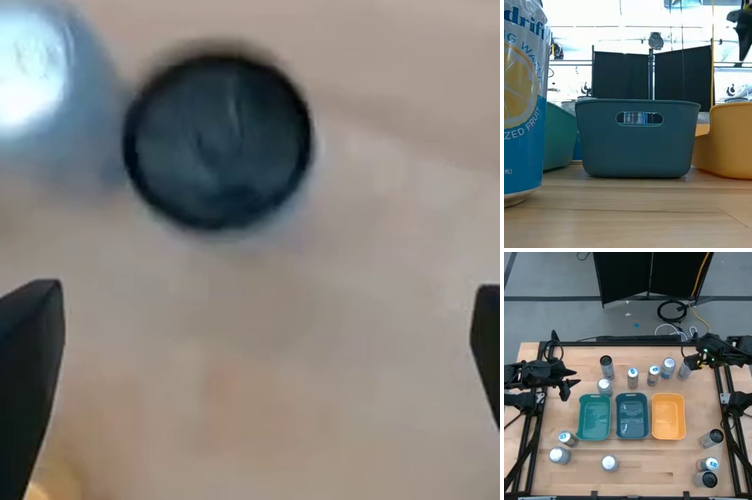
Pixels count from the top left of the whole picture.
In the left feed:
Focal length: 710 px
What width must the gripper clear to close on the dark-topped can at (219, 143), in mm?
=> 51 mm.
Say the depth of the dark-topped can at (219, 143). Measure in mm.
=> 190 mm.
